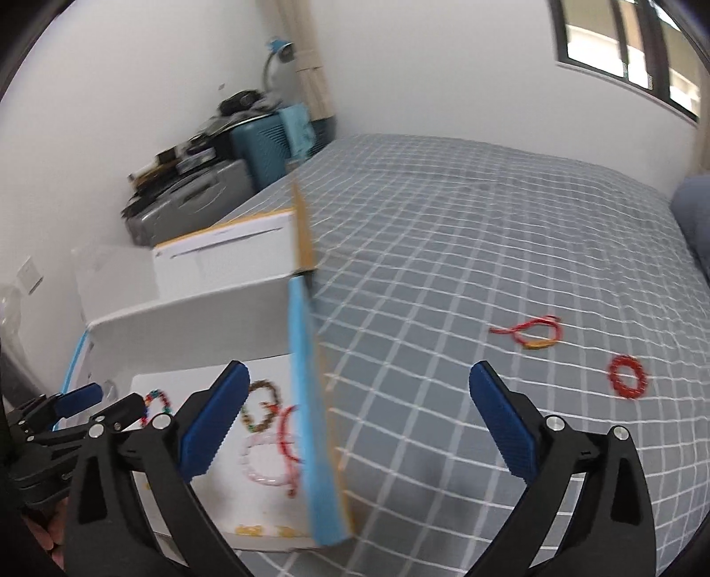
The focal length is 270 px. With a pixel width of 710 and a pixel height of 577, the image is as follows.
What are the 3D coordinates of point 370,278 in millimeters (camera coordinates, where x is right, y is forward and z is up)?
(12, 441, 16)

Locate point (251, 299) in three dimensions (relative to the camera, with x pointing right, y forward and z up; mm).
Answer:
(-115, 266, -11)

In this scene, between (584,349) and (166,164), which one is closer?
(584,349)

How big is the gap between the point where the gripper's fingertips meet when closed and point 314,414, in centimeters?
8.0

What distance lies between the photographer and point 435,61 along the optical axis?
2.458ft

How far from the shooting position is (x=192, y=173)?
74.0 cm

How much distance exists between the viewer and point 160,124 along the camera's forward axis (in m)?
0.667

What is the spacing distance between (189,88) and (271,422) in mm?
1195

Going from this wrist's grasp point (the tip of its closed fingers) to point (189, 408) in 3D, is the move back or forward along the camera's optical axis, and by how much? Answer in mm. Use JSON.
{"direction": "back", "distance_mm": 59}

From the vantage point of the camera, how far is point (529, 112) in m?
0.711

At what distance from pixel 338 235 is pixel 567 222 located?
1.856ft

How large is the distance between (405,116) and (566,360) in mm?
1067

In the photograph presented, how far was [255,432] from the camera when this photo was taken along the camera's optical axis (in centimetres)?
25.3

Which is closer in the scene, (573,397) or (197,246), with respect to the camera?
(573,397)

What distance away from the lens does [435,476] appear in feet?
0.668

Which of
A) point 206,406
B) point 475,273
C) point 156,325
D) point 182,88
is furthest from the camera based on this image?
point 182,88

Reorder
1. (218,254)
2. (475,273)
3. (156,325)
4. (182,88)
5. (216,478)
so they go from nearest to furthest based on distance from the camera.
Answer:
(216,478) < (156,325) < (475,273) < (218,254) < (182,88)

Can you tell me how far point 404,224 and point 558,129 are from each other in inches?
30.96

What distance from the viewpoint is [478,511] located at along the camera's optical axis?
0.169 metres

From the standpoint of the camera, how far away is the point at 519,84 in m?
0.660

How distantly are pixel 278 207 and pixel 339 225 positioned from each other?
262mm

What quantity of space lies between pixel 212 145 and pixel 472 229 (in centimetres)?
91.1

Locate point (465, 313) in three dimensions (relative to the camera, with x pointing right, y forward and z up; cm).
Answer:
(14.1, 35.7, -3.4)

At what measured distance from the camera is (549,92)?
615 mm

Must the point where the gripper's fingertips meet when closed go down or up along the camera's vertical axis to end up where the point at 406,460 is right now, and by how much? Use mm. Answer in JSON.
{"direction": "down", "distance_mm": 125}

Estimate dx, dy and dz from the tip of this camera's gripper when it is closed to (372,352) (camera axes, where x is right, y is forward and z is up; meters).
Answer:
(0.011, 0.194, -0.040)

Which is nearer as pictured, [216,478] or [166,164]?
[216,478]
